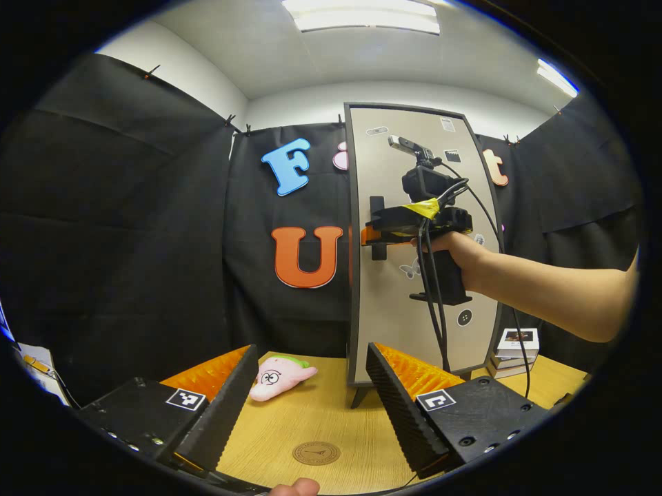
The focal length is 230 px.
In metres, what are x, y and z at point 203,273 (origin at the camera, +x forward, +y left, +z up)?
(0.799, 0.528, -0.119)

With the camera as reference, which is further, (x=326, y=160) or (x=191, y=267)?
(x=326, y=160)

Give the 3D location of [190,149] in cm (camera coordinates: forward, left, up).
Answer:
(71.6, 59.2, 48.2)

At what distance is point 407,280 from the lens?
430 mm

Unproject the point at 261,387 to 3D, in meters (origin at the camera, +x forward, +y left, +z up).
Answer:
(0.466, 0.182, -0.432)

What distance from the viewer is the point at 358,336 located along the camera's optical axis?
424 millimetres

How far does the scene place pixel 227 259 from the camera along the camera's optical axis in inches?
36.06

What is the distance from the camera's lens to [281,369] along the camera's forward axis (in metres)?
0.53

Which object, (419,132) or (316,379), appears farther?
(316,379)

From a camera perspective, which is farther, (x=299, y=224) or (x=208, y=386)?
(x=299, y=224)

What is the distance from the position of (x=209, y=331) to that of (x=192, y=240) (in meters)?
0.45

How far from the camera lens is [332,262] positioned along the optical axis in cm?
88.9

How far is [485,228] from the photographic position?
1.412 feet

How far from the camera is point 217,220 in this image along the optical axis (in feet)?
2.90

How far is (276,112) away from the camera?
59.24 inches

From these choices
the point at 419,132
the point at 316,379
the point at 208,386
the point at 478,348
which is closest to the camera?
the point at 208,386

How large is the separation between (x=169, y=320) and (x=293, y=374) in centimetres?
53.8

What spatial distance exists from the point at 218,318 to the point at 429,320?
844mm

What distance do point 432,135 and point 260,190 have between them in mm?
795

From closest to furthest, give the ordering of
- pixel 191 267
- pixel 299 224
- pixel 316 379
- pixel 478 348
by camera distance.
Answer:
pixel 478 348
pixel 316 379
pixel 191 267
pixel 299 224

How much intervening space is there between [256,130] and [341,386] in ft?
4.67

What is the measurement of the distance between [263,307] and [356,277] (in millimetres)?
617

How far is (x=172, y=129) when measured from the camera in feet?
1.94
